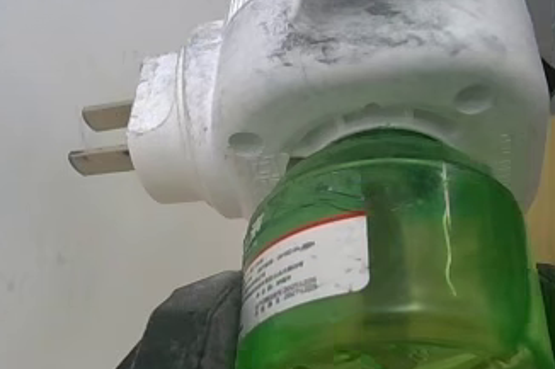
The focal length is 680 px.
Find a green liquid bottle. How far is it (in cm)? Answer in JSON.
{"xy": [394, 284], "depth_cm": 7.3}
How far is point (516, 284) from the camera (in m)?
0.078
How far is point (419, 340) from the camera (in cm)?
7.2
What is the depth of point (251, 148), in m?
0.097
